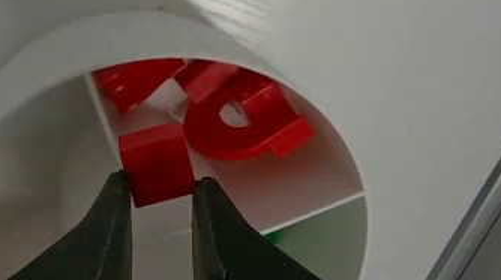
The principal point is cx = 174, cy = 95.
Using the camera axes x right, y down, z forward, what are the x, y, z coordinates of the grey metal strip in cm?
(17.6, 7.4, 34.3)
